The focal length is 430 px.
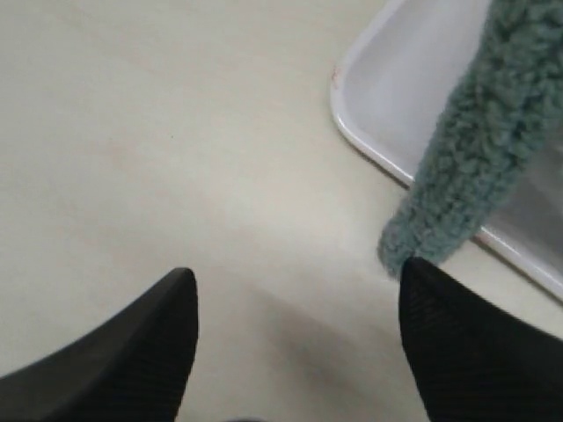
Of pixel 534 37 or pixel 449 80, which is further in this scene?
pixel 449 80

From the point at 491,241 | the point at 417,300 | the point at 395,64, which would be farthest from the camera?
the point at 395,64

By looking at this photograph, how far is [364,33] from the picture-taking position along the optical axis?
220mm

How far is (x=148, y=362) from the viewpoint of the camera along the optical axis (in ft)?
0.277

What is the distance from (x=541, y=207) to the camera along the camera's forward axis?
0.183m

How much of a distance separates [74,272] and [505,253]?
20.4 cm

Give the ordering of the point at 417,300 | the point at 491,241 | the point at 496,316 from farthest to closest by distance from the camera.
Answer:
1. the point at 491,241
2. the point at 417,300
3. the point at 496,316

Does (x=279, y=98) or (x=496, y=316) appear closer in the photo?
(x=496, y=316)

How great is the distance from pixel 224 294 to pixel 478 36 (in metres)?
0.170

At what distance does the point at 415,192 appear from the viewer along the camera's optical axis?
15.4 centimetres

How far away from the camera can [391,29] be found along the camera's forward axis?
0.217 meters

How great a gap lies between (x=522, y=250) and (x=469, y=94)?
96mm

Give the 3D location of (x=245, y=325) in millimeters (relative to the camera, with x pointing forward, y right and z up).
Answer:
(199, -16, -60)

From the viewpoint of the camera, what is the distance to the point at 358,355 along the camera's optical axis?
0.186 meters

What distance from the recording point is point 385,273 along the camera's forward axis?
7.53 inches

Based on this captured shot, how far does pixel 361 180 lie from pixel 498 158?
8.7cm

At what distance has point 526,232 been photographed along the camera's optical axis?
0.597ft

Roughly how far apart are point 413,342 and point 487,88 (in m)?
0.066

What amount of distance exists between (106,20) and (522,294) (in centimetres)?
25.8

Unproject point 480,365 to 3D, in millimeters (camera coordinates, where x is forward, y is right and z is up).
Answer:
(74, 34, -29)

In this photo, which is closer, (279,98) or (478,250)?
(478,250)

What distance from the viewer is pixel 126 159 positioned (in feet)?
0.762

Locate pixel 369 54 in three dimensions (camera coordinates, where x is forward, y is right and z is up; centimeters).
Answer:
(21.6, 4.4, 6.9)
